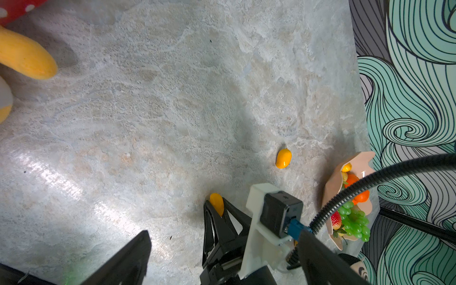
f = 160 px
Q: In which direction, rightward or leftward from the camera, would a sideways sweep of the small yellow-orange oval fruit located at (284,155) bring it into contact with the longer yellow fruit located at (37,62)?
A: leftward
Q: If the robot clears objects from left to right in the image, which does it pick first, the longer yellow fruit located at (37,62) or the small yellow-orange oval fruit located at (284,155)?
A: the longer yellow fruit
Q: Relative to the small yellow-orange oval fruit located at (284,155), does the longer yellow fruit located at (37,62) belong to the background or the foreground of the shot?
A: the foreground
